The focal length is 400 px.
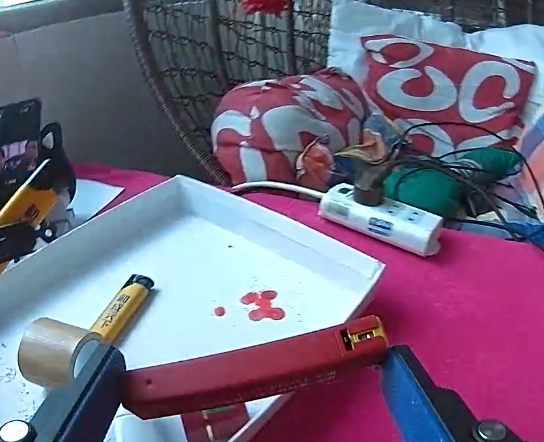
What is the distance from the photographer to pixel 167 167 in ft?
2.92

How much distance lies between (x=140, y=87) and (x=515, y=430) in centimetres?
81.5

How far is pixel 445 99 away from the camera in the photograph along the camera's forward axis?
0.72 metres

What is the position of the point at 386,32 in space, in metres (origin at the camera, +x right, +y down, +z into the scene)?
(0.258, -0.422, 0.805)

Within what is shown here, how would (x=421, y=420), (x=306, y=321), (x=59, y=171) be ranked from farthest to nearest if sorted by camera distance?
1. (x=59, y=171)
2. (x=306, y=321)
3. (x=421, y=420)

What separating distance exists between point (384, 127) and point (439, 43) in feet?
1.03

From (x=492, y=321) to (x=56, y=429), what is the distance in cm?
33.5

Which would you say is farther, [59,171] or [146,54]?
[146,54]

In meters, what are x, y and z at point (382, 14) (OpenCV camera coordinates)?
(0.261, -0.483, 0.823)

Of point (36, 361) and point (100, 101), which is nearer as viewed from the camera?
point (36, 361)

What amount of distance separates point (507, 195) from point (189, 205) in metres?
0.47

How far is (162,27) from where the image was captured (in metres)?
0.55

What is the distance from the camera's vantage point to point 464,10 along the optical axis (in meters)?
0.82

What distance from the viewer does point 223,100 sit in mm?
567

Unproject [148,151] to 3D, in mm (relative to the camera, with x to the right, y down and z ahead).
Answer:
(-262, -150, 823)

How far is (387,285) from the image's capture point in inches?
13.75

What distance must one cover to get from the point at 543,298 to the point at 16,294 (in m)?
0.50

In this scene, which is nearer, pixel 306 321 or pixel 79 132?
pixel 306 321

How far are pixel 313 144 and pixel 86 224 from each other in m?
0.30

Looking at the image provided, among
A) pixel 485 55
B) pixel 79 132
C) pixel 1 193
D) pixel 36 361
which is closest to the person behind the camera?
pixel 36 361

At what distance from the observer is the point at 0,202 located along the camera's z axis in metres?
0.37

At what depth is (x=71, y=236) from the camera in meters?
0.35

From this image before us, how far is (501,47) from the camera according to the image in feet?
2.42
